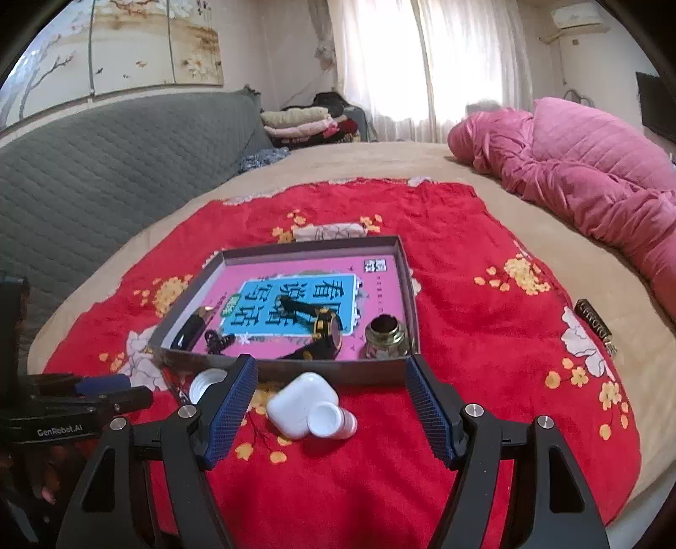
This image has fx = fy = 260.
Input: What distance separates the spot at (351, 322) from the camera? Report lengths in cm.
Output: 28.5 cm.
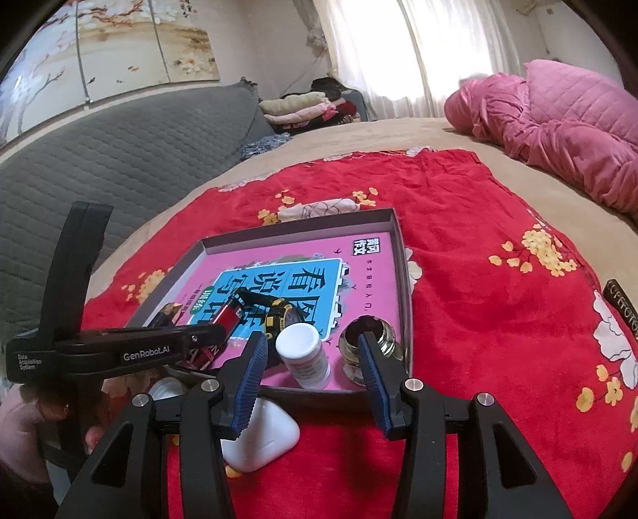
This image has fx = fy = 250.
Input: What distance separates the spot at (484, 172) from the camera? Report lengths in cm.
Output: 39.1 cm.
